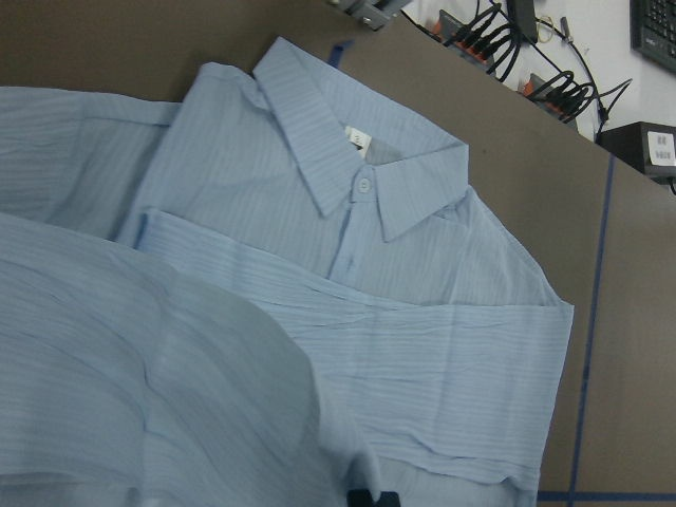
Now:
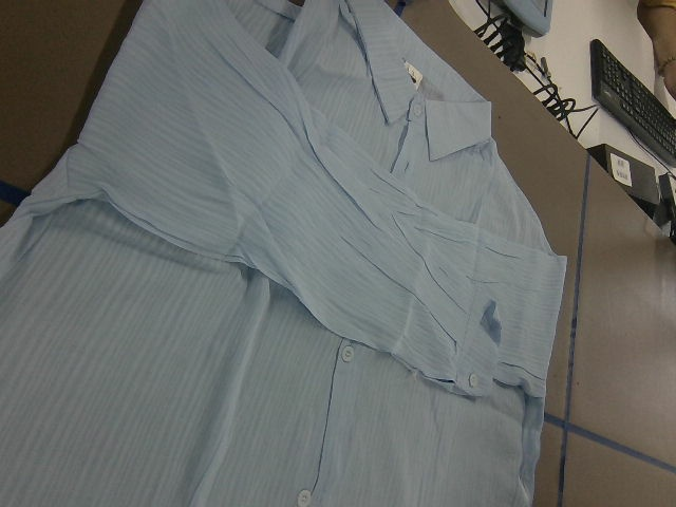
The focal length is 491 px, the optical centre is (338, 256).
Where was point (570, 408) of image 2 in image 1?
[578, 473]
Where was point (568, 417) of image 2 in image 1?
[574, 486]
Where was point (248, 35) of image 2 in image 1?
[111, 172]
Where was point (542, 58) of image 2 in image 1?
[562, 19]
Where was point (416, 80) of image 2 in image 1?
[362, 146]
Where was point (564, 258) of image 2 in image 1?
[570, 307]
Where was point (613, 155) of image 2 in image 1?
[651, 133]
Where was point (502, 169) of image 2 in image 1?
[486, 220]
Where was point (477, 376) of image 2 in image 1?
[452, 483]
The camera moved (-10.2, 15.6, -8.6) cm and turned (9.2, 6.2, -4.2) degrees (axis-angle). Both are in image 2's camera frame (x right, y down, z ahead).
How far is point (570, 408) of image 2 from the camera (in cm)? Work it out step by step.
Match in image 1: (578, 473)
Lens distortion: small
Corrected for the turn = (578, 473) rotated by (-9.2, -6.2, 4.2) degrees = (514, 579)
Disparity in y = 579 - 408 = 171 px
Pixels from centre = 579 - 256 = 323 px
Depth = (focal length * move down - pixels from centre * move ahead) / disparity = (491 * 15.6 - 323 * (-8.6)) / 171 = (7659.6 - (-2777.8)) / 171 = 10437.4 / 171 = 61.0 cm
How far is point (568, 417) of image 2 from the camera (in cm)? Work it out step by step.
Match in image 1: (574, 486)
Lens distortion: small
Corrected for the turn = (574, 486) rotated by (-9.2, -6.2, 4.2) degrees = (510, 594)
Disparity in y = 594 - 417 = 177 px
Pixels from centre = 594 - 256 = 338 px
Depth = (focal length * move down - pixels from centre * move ahead) / disparity = (491 * 15.6 - 338 * (-8.6)) / 177 = (7659.6 - (-2906.8)) / 177 = 10566.4 / 177 = 59.7 cm
